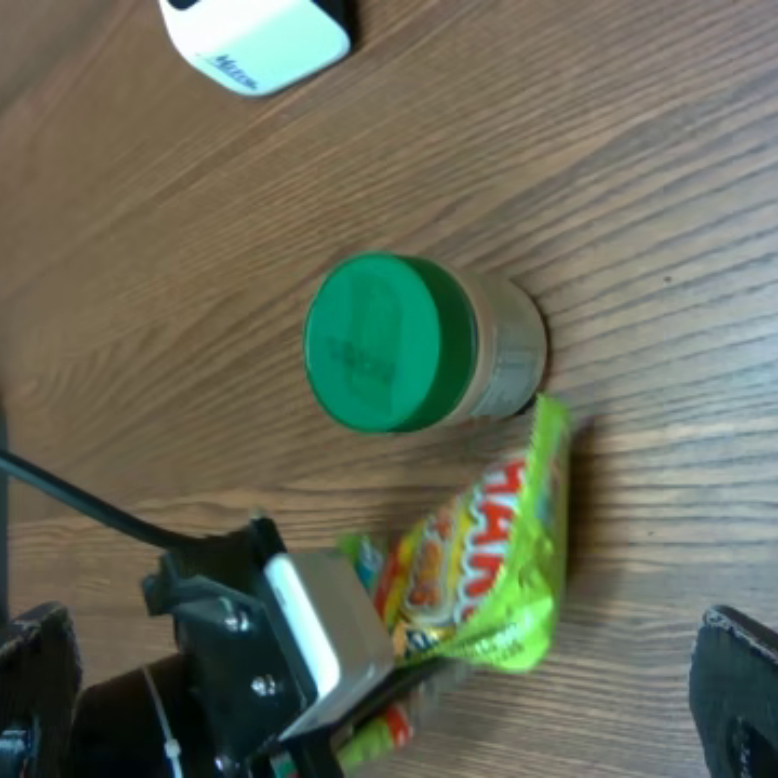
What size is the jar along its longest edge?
about 9.9 cm

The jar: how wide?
about 5.9 cm

